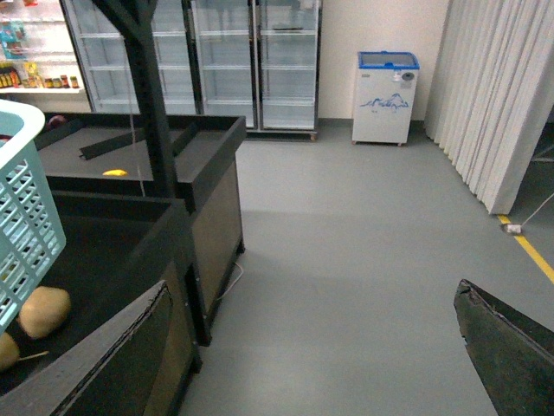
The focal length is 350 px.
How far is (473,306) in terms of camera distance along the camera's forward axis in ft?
0.30

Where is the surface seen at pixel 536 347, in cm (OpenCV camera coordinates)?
(5.4, 2.8, 7.1)

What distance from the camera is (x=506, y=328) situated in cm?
7.8

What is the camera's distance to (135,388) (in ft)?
0.27

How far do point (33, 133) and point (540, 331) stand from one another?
411 mm

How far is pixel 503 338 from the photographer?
79mm

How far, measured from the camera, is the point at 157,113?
0.80 meters

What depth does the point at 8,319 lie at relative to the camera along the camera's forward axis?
1.126 ft

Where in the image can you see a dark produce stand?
[198,198]

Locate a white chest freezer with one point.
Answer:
(388,96)

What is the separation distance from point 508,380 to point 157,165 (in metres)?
0.85

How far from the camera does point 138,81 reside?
763 mm

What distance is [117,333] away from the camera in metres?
0.08

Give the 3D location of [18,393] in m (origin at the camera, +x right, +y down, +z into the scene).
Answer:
(-0.046, 0.032, 0.061)
